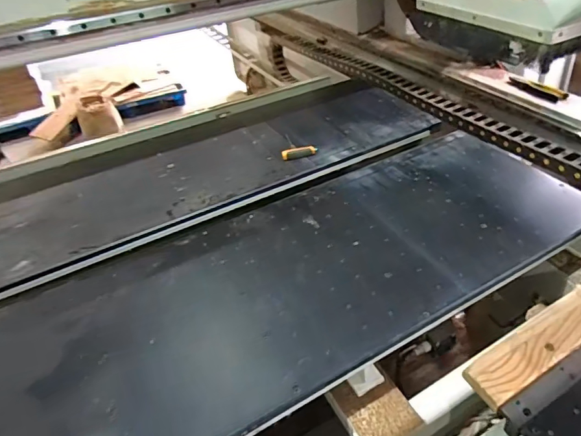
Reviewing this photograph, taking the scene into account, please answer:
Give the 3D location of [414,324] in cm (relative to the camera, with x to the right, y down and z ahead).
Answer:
(19.7, 16.8, 68.0)

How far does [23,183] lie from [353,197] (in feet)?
3.114

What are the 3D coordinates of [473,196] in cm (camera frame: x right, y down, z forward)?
(40.3, -4.7, 92.7)

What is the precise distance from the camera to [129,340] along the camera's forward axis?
73.3 centimetres

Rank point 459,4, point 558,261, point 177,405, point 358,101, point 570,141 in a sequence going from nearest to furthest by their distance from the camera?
point 177,405 → point 558,261 → point 459,4 → point 570,141 → point 358,101

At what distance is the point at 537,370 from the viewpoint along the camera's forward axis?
0.593m

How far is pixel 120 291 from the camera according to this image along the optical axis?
2.665 feet

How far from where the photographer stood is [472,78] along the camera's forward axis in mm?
1415

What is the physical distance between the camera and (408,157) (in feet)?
3.504

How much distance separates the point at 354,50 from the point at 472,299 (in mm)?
1581

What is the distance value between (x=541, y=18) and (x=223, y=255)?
79.1 cm

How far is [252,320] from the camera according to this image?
0.740 m

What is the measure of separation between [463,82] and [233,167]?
0.839 meters

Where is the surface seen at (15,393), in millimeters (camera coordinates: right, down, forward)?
(-423, 273, 744)

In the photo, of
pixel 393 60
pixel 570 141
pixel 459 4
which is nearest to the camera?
pixel 459 4

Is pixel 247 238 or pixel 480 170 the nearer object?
pixel 247 238

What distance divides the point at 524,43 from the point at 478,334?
69.0 centimetres

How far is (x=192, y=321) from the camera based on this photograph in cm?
75.9

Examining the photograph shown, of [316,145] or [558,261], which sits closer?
[558,261]

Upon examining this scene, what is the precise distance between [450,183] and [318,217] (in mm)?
318

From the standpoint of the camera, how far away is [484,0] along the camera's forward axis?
3.047ft

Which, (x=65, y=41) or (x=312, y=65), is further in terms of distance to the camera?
(x=312, y=65)

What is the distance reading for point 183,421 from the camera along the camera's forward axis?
62.7cm
